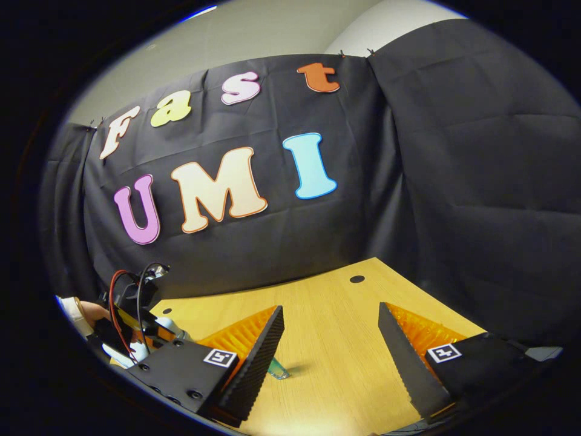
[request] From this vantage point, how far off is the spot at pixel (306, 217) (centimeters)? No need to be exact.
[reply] It's roughly 76 centimeters from the lens.
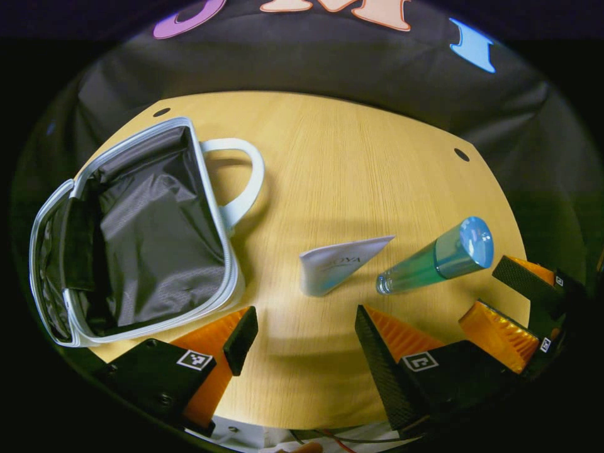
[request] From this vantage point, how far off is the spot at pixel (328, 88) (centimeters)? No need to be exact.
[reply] It's roughly 41 centimeters from the lens.
